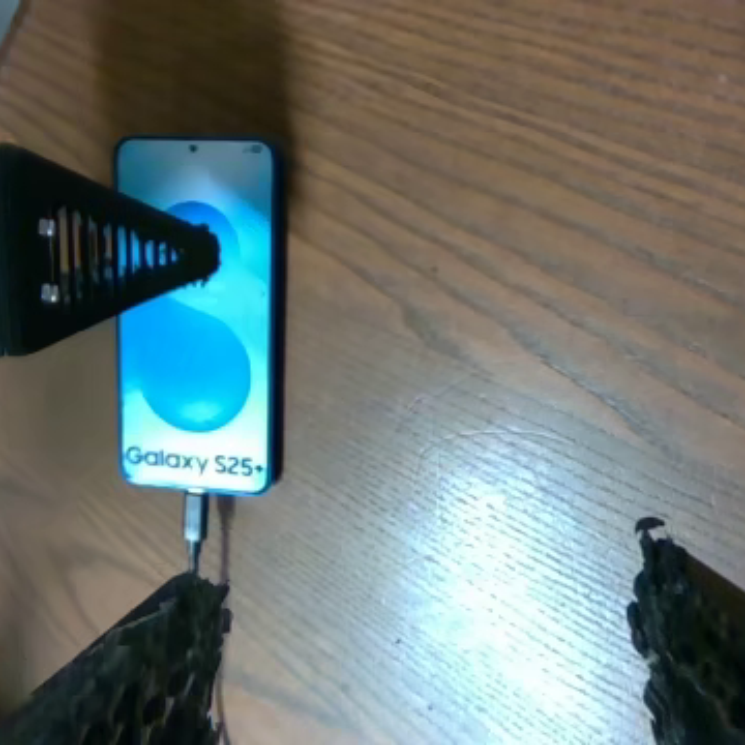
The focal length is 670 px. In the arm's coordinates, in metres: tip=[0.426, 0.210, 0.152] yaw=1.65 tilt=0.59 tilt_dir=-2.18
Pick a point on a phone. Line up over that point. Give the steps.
Phone: pixel (197, 338)
Spot straight below the gripper: (611, 442)
Gap right in the picture ≈ -0.176 m
Gap up in the picture ≈ 0.034 m
Picture right, in the arm's axes = (cos(yaw), sin(yaw)) = (cos(1.65), sin(1.65)) = (-0.079, 0.997)
Picture up, in the arm's axes = (-sin(yaw), cos(yaw)) = (-0.997, -0.079)
Move = gap right × picture right + gap up × picture up = -0.176 × (-0.079, 0.997) + 0.034 × (-0.997, -0.079) = (-0.020, -0.178) m
Target = tip + move = (0.426, 0.210) + (-0.020, -0.178) = (0.406, 0.032) m
Length of the move = √((-0.020)² + (-0.178)²) = 0.179 m
Lined up before moving (within 0.02 m)? 0.179 ≥ 0.02, so no
